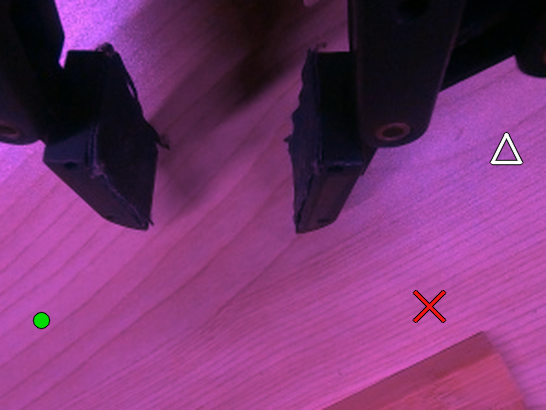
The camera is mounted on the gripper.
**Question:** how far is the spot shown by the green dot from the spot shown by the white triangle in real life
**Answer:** 14.9 centimetres

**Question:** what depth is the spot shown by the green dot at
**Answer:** 12.5 centimetres

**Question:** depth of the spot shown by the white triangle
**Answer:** 11.2 centimetres

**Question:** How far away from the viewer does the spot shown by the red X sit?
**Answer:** 12.6 centimetres

